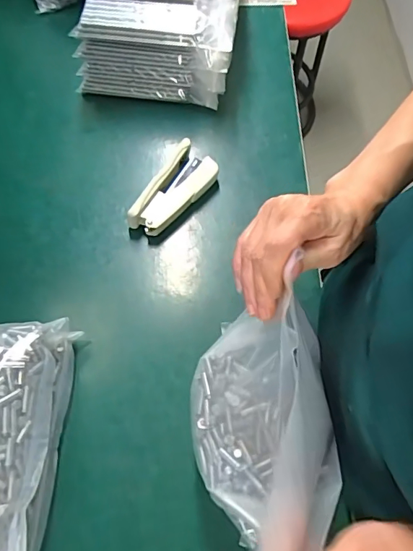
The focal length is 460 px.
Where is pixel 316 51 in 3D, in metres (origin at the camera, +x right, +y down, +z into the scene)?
(0.342, -0.695, 1.363)

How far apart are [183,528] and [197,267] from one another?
0.241 m

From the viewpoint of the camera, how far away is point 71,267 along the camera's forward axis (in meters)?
0.505

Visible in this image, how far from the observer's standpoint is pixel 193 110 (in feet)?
1.938

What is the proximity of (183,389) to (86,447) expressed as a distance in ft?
0.331

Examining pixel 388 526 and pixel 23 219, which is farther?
pixel 23 219

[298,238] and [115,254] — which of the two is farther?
[115,254]

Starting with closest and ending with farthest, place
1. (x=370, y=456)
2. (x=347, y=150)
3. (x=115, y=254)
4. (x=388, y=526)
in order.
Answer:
(x=388, y=526)
(x=370, y=456)
(x=115, y=254)
(x=347, y=150)

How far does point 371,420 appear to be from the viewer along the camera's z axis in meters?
0.305

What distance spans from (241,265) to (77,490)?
248 millimetres

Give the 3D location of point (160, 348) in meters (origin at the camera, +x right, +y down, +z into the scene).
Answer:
(-0.047, 0.073, 0.475)

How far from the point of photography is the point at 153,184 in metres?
0.511

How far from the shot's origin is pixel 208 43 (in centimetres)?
52.2

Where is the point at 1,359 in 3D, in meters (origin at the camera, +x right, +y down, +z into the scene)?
(-0.167, 0.066, 0.376)

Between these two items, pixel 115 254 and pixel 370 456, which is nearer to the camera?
pixel 370 456

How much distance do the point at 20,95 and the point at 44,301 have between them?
1.003 feet

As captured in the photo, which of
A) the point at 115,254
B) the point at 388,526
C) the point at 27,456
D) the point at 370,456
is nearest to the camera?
the point at 388,526

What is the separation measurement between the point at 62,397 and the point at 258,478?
19.4 centimetres

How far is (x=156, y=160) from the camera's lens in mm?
559

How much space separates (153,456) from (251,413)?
0.418 ft

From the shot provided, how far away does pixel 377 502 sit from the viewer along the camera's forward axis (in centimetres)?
32.5

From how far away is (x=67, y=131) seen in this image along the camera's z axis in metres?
0.576

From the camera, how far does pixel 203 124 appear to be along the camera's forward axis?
58.6cm
